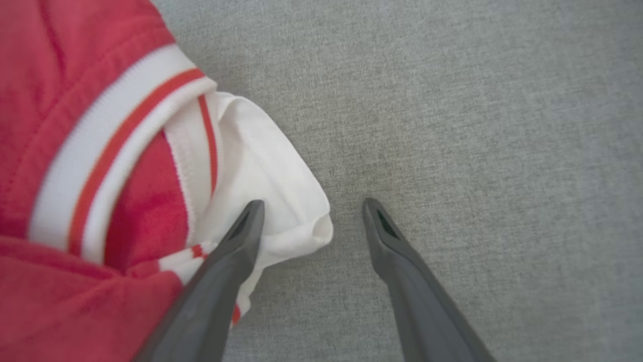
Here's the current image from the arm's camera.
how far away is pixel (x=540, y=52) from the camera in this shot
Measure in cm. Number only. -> 9.1
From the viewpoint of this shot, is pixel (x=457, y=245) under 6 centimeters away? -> No.
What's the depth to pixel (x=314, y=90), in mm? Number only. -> 112
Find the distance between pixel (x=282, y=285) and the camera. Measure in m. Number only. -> 0.106
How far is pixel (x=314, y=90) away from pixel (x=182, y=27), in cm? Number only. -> 9.9
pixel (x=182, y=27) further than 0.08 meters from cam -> Yes.
